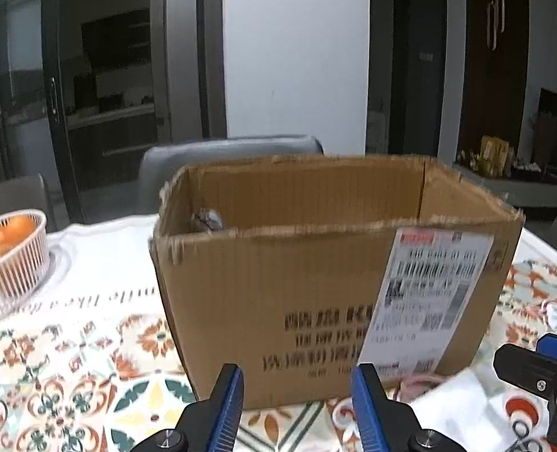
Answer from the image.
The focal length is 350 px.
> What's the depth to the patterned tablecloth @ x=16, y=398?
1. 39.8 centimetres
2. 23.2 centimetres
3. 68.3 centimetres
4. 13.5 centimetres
2. 23.2 centimetres
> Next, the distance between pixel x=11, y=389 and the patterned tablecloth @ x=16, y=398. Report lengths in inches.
0.7 inches
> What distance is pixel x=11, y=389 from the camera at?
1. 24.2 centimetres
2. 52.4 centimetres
1. 24.2 centimetres
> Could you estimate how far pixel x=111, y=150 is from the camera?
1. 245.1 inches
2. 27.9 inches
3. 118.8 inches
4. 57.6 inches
3. 118.8 inches
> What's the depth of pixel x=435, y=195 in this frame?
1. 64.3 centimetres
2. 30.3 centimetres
2. 30.3 centimetres
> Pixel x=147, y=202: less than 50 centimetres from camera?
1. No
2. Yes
1. No
